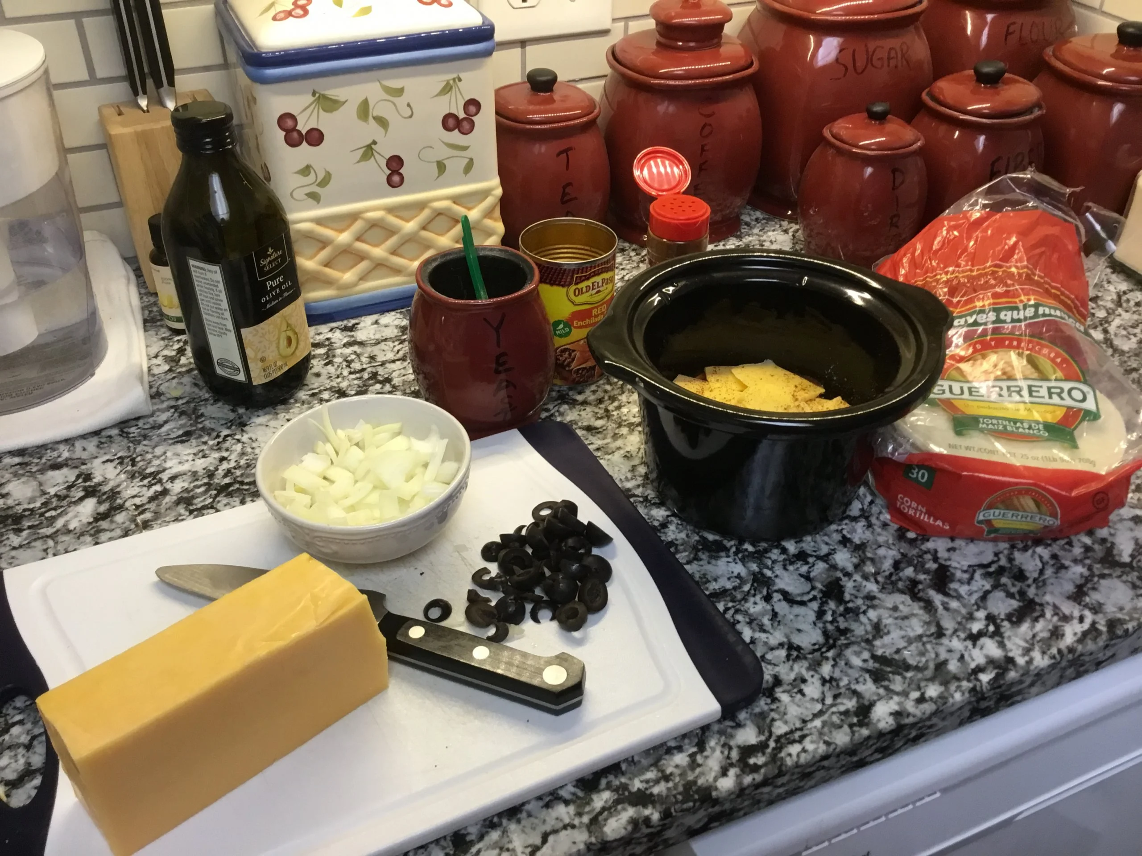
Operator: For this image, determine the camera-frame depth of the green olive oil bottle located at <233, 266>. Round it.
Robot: 83 centimetres
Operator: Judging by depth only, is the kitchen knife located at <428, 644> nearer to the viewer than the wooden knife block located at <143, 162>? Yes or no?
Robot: Yes
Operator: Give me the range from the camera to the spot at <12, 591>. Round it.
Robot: 76 centimetres
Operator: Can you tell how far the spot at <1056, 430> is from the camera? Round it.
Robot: 80 centimetres
